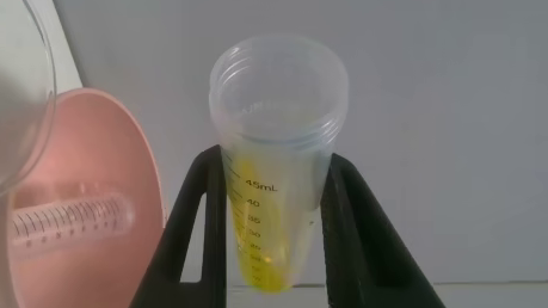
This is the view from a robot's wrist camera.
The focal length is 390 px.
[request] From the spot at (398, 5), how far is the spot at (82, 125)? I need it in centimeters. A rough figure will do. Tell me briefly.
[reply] approx 22 cm
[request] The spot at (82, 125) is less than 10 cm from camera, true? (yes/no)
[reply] no
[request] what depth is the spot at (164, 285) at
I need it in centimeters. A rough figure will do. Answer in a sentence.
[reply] Its depth is about 7 cm.
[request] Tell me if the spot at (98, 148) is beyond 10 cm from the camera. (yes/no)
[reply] yes
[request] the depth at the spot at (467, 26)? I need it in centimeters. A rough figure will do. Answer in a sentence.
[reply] That's 28 cm.
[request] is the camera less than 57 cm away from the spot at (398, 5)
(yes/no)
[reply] yes
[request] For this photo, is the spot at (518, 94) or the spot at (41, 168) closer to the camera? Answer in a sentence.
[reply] The spot at (41, 168) is closer to the camera.
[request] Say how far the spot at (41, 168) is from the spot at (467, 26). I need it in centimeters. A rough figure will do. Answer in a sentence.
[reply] They're about 29 cm apart.
